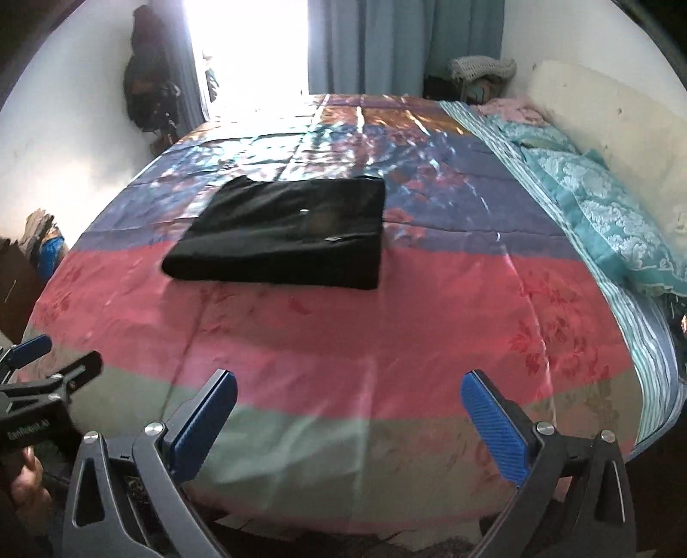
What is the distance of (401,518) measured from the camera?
14.6 centimetres

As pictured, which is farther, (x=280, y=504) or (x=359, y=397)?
(x=359, y=397)

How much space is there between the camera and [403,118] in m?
0.78

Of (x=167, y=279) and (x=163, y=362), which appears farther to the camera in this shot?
(x=167, y=279)

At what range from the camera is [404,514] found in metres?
0.15

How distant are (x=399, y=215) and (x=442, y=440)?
31.3 centimetres

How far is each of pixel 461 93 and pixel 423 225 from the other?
6.419 feet

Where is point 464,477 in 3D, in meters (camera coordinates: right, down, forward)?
(0.096, 0.147, 0.164)

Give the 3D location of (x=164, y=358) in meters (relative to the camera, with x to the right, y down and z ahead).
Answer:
(-0.193, 0.066, 0.230)

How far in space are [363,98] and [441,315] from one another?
1.25 metres

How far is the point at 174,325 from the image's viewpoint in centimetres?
25.7

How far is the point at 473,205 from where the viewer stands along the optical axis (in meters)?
0.41

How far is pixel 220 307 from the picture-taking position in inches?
10.76

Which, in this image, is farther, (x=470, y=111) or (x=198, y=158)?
(x=470, y=111)

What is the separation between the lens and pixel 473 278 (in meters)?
0.30

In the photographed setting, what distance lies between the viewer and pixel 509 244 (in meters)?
0.35

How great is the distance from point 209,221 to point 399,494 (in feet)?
1.31
